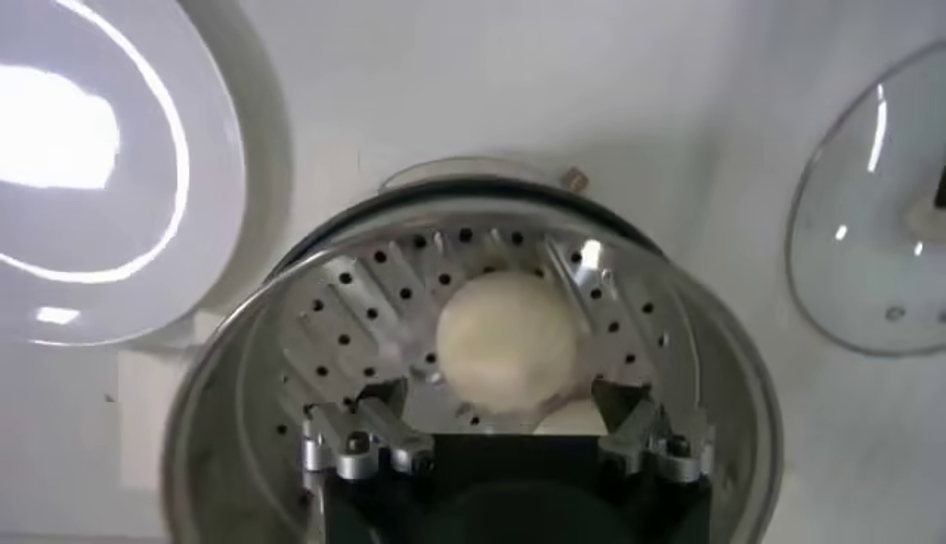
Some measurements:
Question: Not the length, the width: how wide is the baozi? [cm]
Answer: 7.4

